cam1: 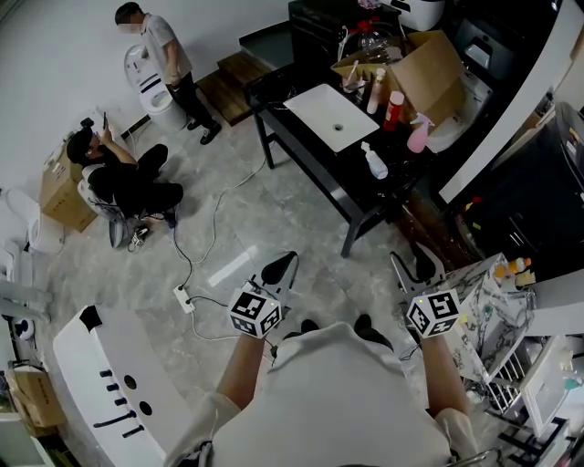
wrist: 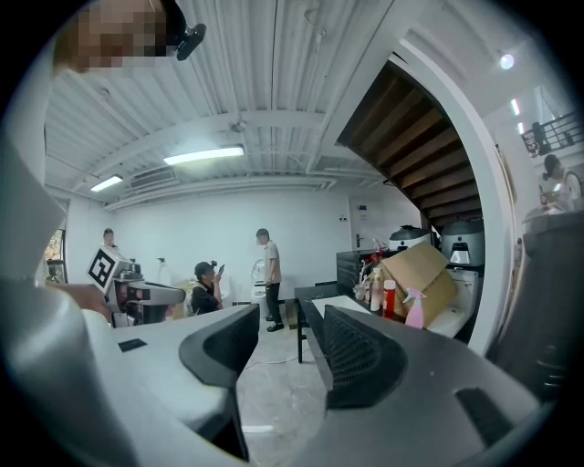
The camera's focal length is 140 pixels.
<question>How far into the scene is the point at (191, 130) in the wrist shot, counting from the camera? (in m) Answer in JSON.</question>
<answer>{"answer_m": 1.30}</answer>
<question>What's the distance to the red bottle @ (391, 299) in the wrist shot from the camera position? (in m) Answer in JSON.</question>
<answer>{"answer_m": 0.58}</answer>
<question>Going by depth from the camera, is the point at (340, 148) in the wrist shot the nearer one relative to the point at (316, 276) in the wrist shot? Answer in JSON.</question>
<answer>{"answer": true}</answer>
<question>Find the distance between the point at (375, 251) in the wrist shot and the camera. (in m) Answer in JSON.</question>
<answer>{"answer_m": 1.44}</answer>
